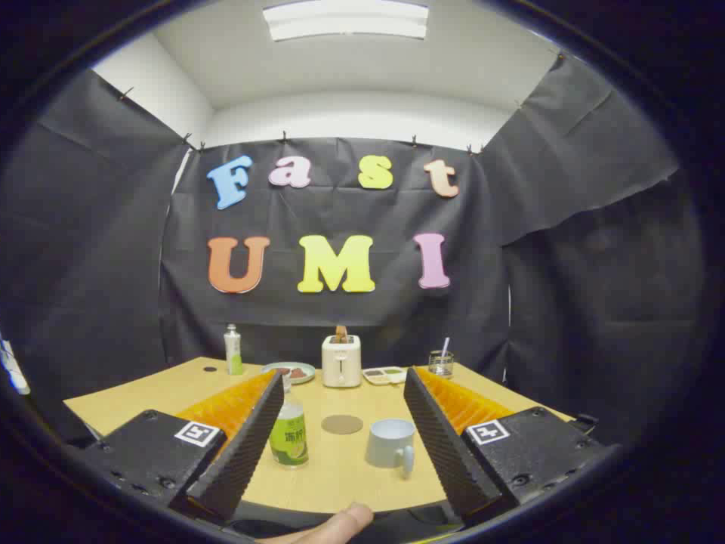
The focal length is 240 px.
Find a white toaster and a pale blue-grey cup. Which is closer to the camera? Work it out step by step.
White toaster: at (340, 360), depth ≈ 69.8 cm
Pale blue-grey cup: at (391, 443), depth ≈ 28.0 cm
Compare the depths: 28.0 < 69.8
Answer: pale blue-grey cup
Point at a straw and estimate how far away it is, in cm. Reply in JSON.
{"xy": [445, 344], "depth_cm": 81.5}
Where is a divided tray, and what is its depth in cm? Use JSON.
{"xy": [384, 374], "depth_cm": 78.8}
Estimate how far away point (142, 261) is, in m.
0.838
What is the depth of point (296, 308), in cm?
101.7
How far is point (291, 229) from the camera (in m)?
1.089
